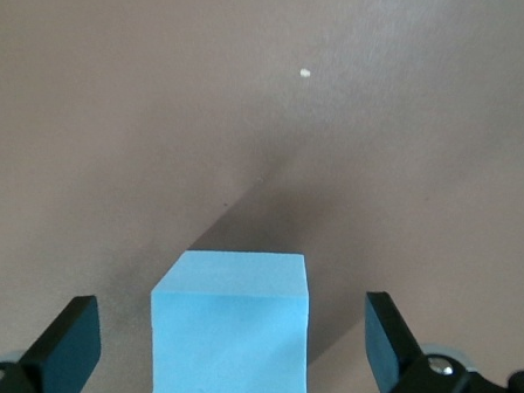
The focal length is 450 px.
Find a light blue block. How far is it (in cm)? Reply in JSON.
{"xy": [229, 311], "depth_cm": 17.1}
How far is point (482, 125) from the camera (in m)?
0.22
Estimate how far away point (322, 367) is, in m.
0.23
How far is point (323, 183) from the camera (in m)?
0.23
